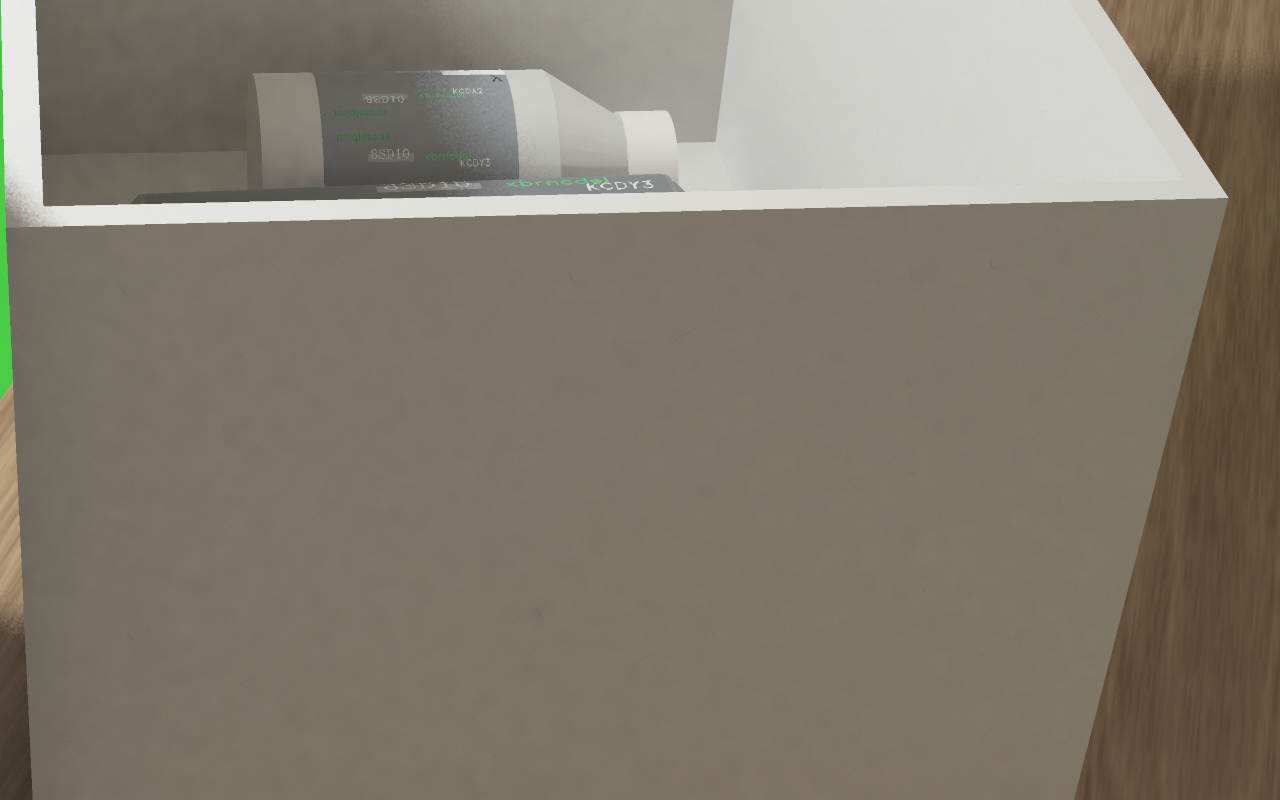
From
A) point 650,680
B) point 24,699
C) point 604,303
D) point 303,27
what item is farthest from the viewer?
point 303,27

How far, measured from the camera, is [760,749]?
52.3 cm

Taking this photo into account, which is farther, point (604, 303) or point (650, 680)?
point (650, 680)

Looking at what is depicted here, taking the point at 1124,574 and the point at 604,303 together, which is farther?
the point at 1124,574

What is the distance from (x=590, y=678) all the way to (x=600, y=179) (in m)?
0.194

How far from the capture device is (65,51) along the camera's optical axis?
73.7 cm

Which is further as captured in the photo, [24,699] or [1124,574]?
[24,699]

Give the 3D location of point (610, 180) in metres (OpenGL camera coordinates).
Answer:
(-0.007, 0.053, -0.667)

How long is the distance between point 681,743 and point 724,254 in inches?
4.30

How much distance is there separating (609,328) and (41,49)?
12.88 inches

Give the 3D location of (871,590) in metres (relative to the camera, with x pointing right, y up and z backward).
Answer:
(0.042, -0.035, -0.504)

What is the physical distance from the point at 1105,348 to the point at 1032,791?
0.350 ft

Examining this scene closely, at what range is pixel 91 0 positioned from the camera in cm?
72.9

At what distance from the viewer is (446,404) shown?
46.1 centimetres

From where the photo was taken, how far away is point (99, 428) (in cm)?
45.0

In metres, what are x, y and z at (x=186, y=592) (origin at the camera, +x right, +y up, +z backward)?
(-0.077, -0.033, -0.474)

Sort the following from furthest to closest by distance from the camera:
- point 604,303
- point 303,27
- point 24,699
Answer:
point 303,27, point 24,699, point 604,303

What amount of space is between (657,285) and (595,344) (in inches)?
0.58

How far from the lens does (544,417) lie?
466 mm

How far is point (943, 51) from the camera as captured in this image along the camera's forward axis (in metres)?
0.591

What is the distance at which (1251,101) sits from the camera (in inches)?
33.41

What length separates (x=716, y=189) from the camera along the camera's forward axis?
0.772 metres

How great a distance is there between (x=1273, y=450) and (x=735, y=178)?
16.8 cm
